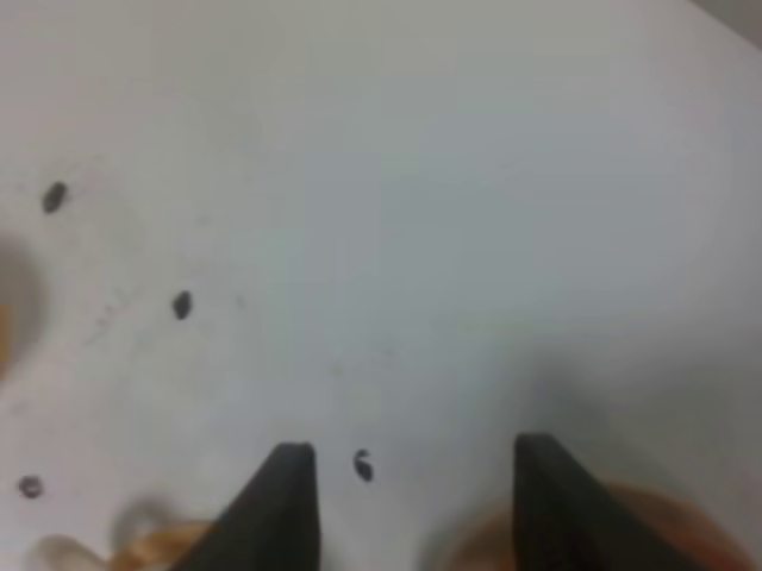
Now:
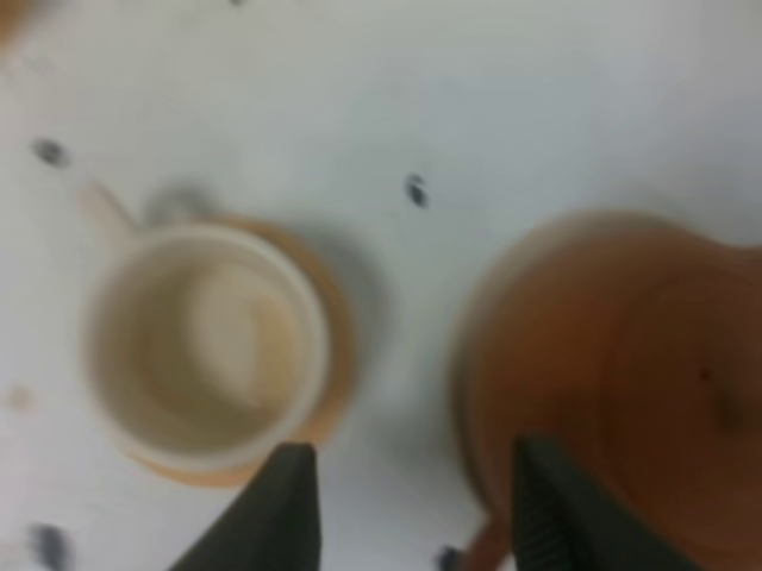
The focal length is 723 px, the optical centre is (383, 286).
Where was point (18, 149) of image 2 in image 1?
[2, 488]
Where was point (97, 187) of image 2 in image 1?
[69, 513]
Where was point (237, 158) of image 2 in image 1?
[191, 464]
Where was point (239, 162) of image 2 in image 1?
[193, 467]
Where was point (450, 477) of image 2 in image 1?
out of view
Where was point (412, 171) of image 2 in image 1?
[359, 447]
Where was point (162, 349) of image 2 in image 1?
out of view
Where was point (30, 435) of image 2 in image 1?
out of view
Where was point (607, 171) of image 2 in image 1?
[553, 414]
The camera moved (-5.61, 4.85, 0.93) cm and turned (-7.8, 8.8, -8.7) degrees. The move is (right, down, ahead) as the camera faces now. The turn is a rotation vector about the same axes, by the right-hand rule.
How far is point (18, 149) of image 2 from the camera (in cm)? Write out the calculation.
Match in image 1: (2, 488)
Lens distortion: small
Without the rotation = (2, 488) rotated by (7.8, -8.8, 8.7) degrees = (-163, 328)
Parallax in x = -163 - 18 = -181 px
Pixels from centre = -163 - 383 = -546 px
Depth = (focal length * move right - pixels from centre * move ahead) / parallax = (723 * (-5.61) - (-546) * 0.93) / (-181) = (-4056.03 - (-507.78)) / (-181) = -3548.25 / (-181) = 19.6 cm
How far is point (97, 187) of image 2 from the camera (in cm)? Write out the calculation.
Match in image 1: (69, 513)
Lens distortion: small
Without the rotation = (69, 513) rotated by (7.8, -8.8, 8.7) degrees = (-87, 363)
Parallax in x = -87 - 97 = -184 px
Pixels from centre = -87 - 383 = -470 px
Depth = (focal length * move right - pixels from centre * move ahead) / parallax = (723 * (-5.61) - (-470) * 0.93) / (-184) = (-4056.03 - (-437.1)) / (-184) = -3618.93 / (-184) = 19.7 cm
